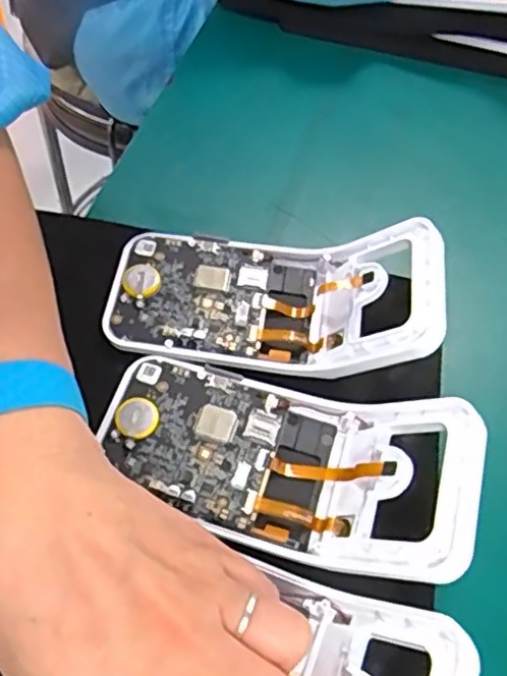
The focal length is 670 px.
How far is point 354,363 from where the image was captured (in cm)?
33.1

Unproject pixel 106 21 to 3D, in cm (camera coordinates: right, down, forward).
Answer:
(-14.0, -30.3, 63.1)

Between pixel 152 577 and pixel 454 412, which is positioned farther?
pixel 454 412

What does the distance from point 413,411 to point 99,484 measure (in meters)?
0.14

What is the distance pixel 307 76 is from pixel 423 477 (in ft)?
1.04

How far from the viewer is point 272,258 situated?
1.237 feet

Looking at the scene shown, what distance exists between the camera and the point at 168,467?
31.4 cm

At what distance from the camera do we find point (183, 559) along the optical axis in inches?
9.72

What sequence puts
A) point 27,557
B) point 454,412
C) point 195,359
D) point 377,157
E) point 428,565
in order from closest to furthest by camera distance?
point 27,557
point 428,565
point 454,412
point 195,359
point 377,157

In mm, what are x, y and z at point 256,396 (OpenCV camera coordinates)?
(2, 29, 335)

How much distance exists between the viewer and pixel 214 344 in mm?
347

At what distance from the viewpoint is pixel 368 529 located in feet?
0.94

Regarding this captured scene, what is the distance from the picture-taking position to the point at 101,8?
0.62m

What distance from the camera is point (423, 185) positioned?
47.1 cm

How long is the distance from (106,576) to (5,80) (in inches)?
9.37

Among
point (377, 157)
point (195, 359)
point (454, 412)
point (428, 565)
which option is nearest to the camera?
point (428, 565)

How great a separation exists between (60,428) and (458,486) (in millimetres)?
158

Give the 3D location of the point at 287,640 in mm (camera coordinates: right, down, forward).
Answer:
(12, 105, 240)

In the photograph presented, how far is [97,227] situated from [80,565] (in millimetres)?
222

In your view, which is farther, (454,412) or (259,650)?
(454,412)

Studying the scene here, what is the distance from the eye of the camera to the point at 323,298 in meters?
0.36

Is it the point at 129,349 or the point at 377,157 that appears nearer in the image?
the point at 129,349

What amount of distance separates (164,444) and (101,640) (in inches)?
4.33
